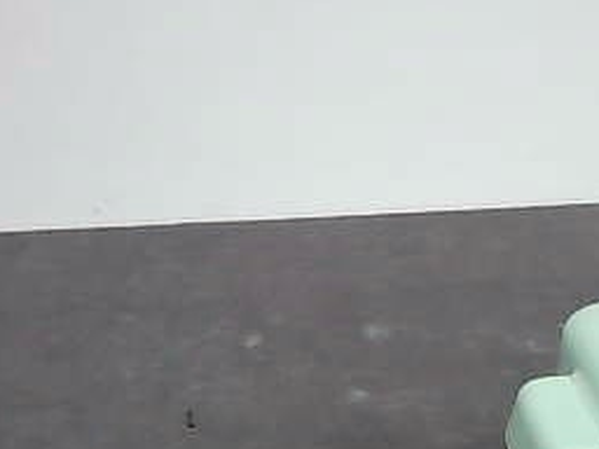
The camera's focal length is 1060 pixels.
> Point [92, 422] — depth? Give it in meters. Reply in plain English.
From the viewpoint of this photo, point [92, 422] is 0.474 m away.
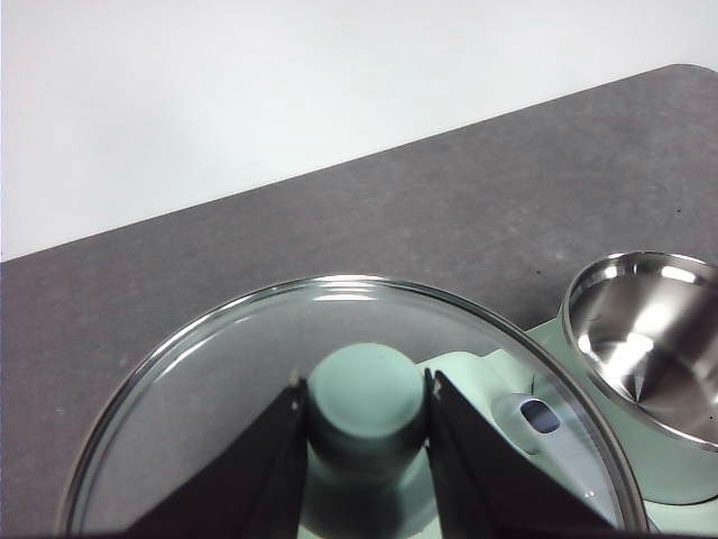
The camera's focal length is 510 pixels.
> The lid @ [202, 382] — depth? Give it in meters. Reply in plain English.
From the viewpoint of this photo, the lid @ [202, 382] is 0.172 m away.
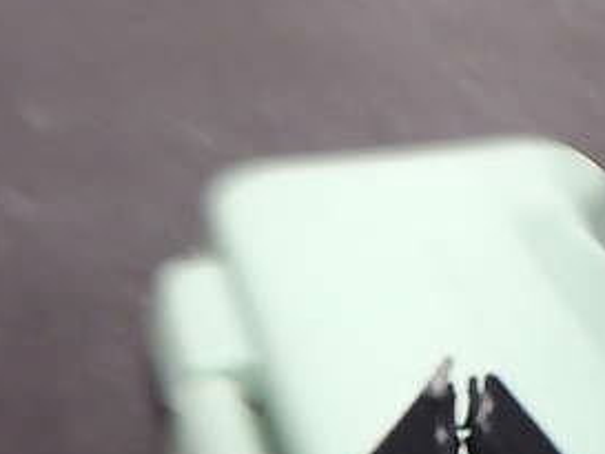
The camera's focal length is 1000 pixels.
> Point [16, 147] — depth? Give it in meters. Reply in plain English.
From the viewpoint of this photo, point [16, 147] is 0.530 m away.
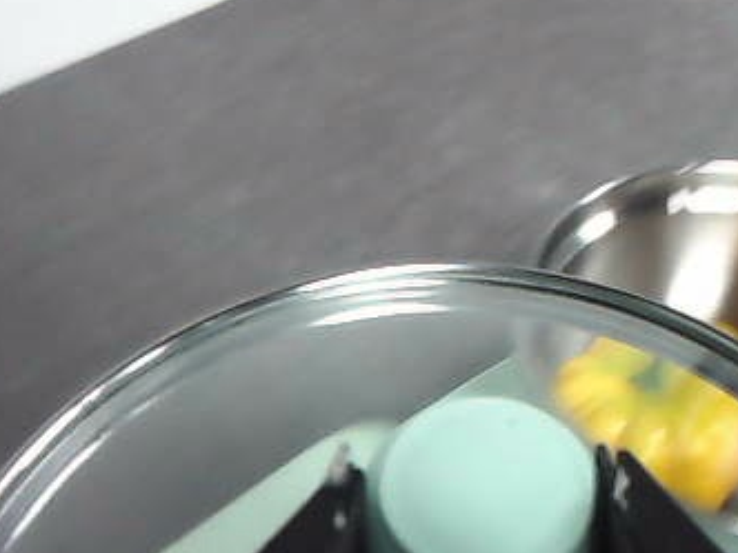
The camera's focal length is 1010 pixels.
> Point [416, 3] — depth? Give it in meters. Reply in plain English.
From the viewpoint of this photo, point [416, 3] is 0.709 m away.
